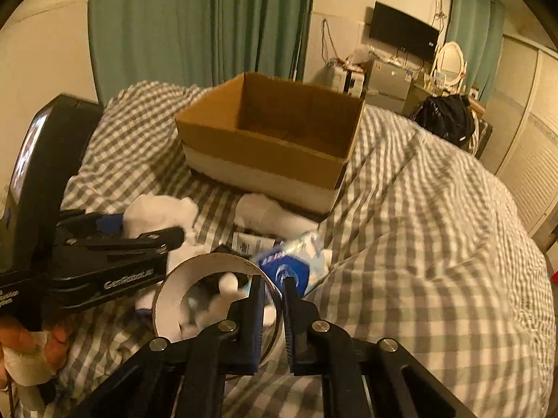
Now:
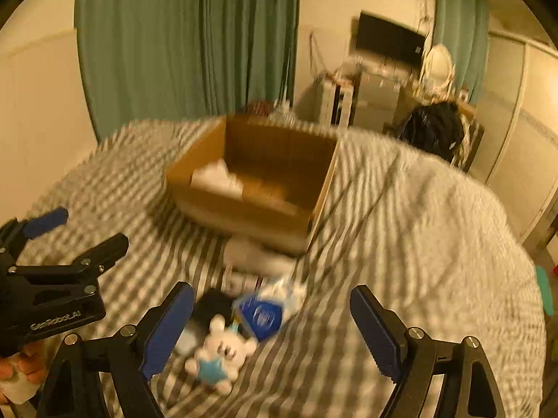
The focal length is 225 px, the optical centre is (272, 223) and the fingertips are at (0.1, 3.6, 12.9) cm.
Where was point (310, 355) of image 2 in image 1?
[354, 321]
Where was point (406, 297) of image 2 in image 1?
[450, 257]
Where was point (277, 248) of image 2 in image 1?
[297, 207]
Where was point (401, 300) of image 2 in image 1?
[447, 260]
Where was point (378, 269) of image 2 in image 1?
[415, 230]
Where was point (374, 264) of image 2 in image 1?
[409, 224]
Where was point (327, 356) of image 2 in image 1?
[379, 320]
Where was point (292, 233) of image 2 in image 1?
[318, 186]
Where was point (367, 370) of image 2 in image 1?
[432, 335]
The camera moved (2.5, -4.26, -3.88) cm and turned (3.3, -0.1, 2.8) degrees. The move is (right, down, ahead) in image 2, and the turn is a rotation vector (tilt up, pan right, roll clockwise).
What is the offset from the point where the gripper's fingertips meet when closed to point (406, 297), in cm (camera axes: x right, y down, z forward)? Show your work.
In image 1: (450, 257)
Lens distortion: too large to triangulate
Depth ≈ 18.5 cm
Right of the camera ≈ 13.2 cm
Down from the camera ≈ 7.3 cm
From the fingertips = (right, down, depth) − fingertips = (13.2, 7.3, 18.5) − (0.1, 3.6, 12.9) = (13.1, 3.7, 5.6) cm
Would the fingertips close on that exact spot? no
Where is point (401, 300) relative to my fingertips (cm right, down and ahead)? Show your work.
In image 1: (447, 260)
Lens distortion: too large to triangulate
Depth ≈ 18.4 cm
Right of the camera ≈ 12.7 cm
Down from the camera ≈ 7.5 cm
From the fingertips = (right, down, depth) − fingertips = (12.7, 7.5, 18.4) − (0.1, 3.6, 12.9) = (12.6, 3.9, 5.5) cm
Would the fingertips close on that exact spot? no
